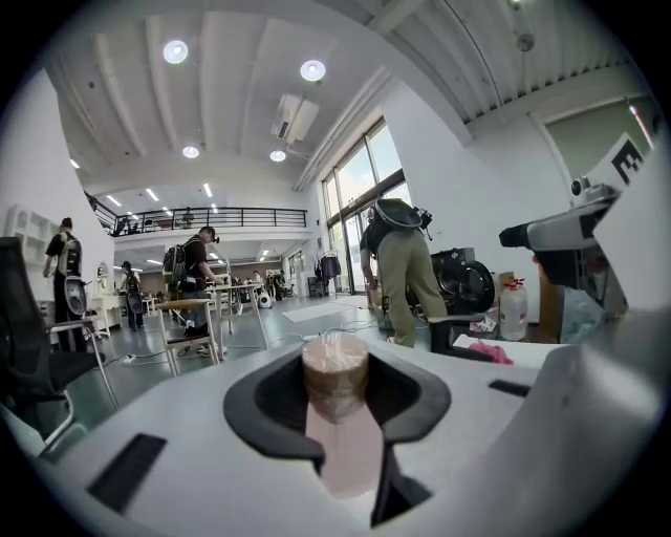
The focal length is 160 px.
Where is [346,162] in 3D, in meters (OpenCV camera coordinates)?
(0.419, -3.521, 4.782)

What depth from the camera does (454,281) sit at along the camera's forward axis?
1.585 m

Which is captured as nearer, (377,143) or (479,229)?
(479,229)

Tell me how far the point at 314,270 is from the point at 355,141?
4959 mm

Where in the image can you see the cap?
(336, 369)

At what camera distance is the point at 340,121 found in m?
3.508

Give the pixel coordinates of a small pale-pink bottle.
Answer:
(339, 420)

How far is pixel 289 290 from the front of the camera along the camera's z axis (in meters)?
7.059

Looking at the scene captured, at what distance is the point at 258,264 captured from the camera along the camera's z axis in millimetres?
6739

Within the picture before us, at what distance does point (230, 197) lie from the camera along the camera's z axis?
5097 mm

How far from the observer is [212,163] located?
4.506 m

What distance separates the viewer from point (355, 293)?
4.931 meters

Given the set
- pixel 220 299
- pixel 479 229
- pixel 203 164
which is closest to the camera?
pixel 220 299

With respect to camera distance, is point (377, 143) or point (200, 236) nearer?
point (200, 236)

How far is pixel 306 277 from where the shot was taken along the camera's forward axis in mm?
6395

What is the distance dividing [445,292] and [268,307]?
4432mm

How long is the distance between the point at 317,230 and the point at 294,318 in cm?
398.8

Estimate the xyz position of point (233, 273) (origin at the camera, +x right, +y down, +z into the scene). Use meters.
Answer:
(-4.328, 0.307, 6.139)

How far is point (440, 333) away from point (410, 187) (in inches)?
121.30
